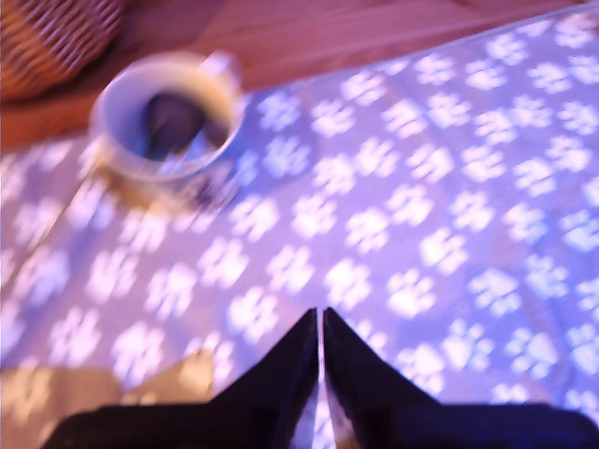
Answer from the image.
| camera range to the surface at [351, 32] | 15.2 inches |
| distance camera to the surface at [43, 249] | 11.2 inches |
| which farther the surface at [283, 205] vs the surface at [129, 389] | The surface at [283, 205] |
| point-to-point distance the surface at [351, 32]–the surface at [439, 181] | 6.5 inches |
